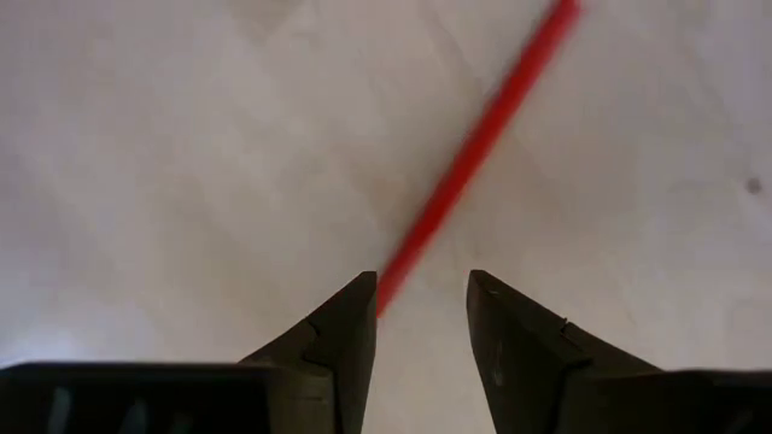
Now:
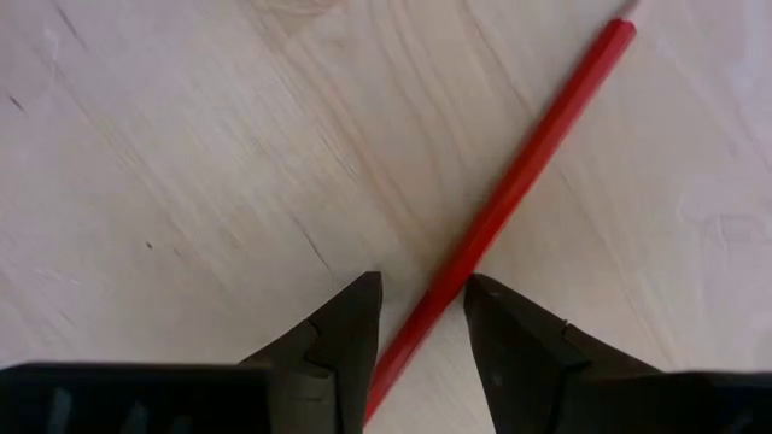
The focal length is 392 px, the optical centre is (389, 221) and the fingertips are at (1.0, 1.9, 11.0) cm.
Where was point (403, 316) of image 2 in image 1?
[385, 264]
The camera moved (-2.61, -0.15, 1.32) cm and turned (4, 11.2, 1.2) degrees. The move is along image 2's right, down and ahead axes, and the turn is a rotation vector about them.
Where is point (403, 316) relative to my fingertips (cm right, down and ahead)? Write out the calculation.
In image 1: (385, 264)
Lens distortion: small
Without the rotation = (385, 264) rotated by (-4, -11.2, -1.2) degrees = (308, 294)
Shift in x = 308 - 403 = -95 px
Pixels from centre = 308 - 389 = -81 px
Depth = (focal length * move right - pixels from centre * move ahead) / shift = (392 * (-2.61) - (-81) * 1.32) / (-95) = (-1023.12 - (-106.92)) / (-95) = -916.2 / (-95) = 9.6 cm
Right of the camera = (x - centre x) * depth / focal length = (403 - 389) * 9.6 / 392 = 0.3 cm
Down from the camera = (y - centre y) * depth / focal length = (316 - 221) * 9.6 / 392 = 2.3 cm
From the fingertips = (right, down, depth) - fingertips = (0.3, 2.3, 9.6) - (1.0, 1.9, 11.0) = (-0.7, 0.4, -1.4) cm
Between the fingers? yes
